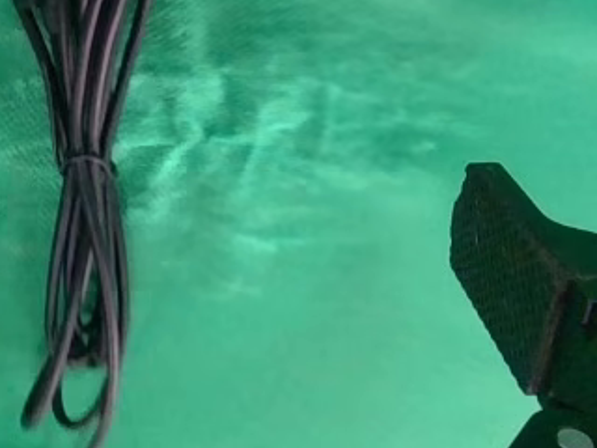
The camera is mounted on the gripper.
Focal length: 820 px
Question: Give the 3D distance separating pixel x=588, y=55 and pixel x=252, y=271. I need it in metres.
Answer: about 0.095 metres

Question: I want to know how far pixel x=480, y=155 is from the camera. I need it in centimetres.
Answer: about 20.9 centimetres

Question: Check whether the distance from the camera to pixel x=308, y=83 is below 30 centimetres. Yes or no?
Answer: yes

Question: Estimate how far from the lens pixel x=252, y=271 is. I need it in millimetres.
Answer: about 203 millimetres

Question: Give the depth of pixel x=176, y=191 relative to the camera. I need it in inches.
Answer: about 7.4 inches

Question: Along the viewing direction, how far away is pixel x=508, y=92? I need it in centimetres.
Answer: about 20.3 centimetres

